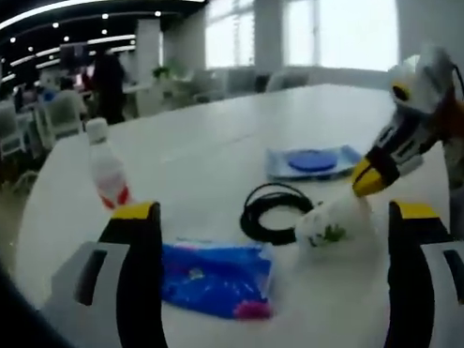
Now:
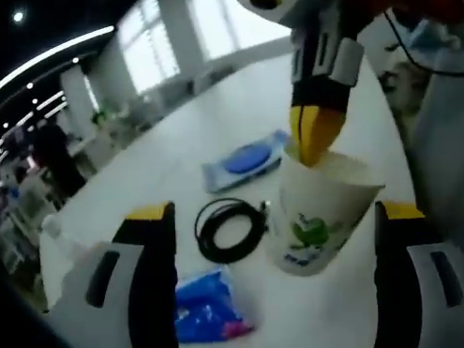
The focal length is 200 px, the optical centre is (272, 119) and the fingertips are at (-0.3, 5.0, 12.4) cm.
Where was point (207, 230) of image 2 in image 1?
[255, 208]
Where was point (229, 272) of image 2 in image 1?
[272, 250]
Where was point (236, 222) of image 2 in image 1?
[287, 211]
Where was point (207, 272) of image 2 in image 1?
[243, 245]
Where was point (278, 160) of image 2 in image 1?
[342, 173]
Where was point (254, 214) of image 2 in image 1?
[307, 209]
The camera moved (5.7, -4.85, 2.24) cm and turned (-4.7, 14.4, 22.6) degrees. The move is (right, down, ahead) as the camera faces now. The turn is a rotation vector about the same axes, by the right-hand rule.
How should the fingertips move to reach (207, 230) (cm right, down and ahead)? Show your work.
In image 1: (255, 208)
Lens distortion: too large to triangulate
Depth ~ 27.1 cm
Right of the camera ~ -10.4 cm
Down from the camera ~ 17.7 cm
From the fingertips = (right, down, depth) - fingertips = (-10.4, 17.7, 27.1) - (-0.3, 5.0, 12.4) = (-10.1, 12.7, 14.7) cm
Between the fingers? no
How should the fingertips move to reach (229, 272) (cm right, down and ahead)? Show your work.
In image 1: (272, 250)
Lens distortion: too large to triangulate
Depth ~ 19.3 cm
Right of the camera ~ -5.5 cm
Down from the camera ~ 19.3 cm
From the fingertips = (right, down, depth) - fingertips = (-5.5, 19.3, 19.3) - (-0.3, 5.0, 12.4) = (-5.2, 14.3, 6.9) cm
Between the fingers? no
